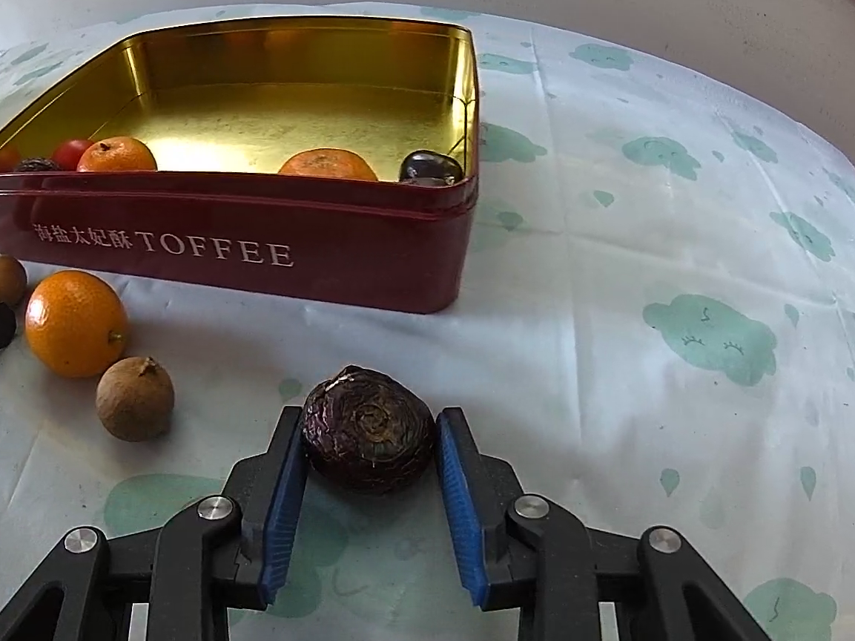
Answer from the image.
1. Wider than 0.016 meters? I mean the dark wrinkled fruit at (368, 432). Return a boolean.
true
2. Which of the dark wrinkled fruit at (368, 432) and the gold tray is at the greater distance from the camera?
the gold tray
